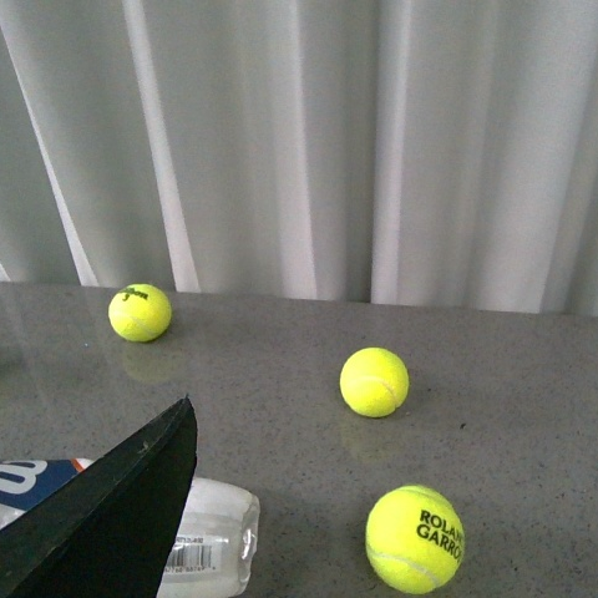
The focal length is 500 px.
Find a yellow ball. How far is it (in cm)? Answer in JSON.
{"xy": [415, 532], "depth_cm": 31.9}
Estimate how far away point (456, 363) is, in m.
0.58
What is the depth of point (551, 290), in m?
0.69
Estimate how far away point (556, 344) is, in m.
0.62
